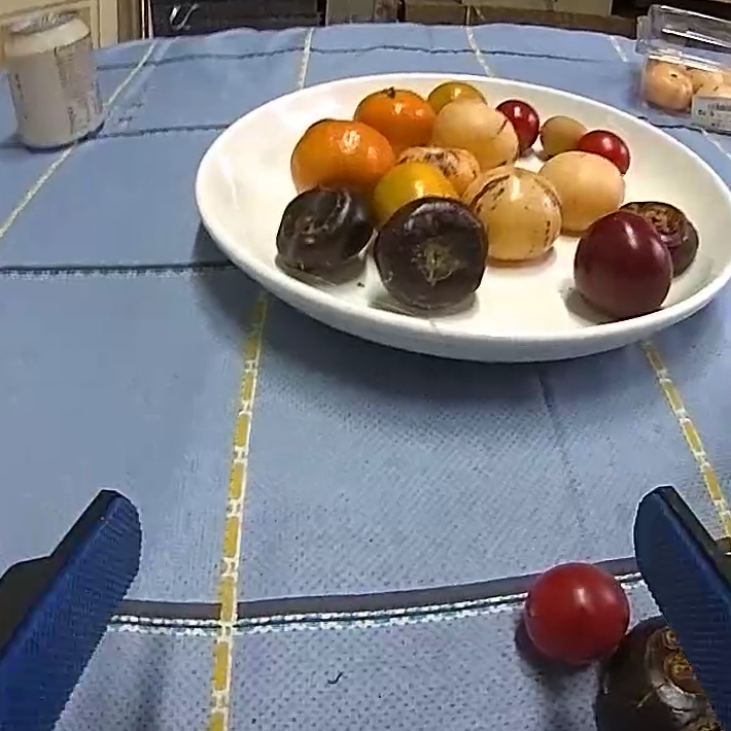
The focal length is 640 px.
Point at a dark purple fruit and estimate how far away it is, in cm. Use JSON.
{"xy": [434, 246], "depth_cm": 23.0}
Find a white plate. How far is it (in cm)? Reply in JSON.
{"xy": [526, 311], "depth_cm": 24.8}
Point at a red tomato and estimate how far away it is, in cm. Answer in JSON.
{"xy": [578, 614], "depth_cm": 13.8}
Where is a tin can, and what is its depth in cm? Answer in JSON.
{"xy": [51, 79], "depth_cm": 35.6}
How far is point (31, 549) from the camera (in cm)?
16.6
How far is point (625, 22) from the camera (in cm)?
127.0
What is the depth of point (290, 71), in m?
0.496
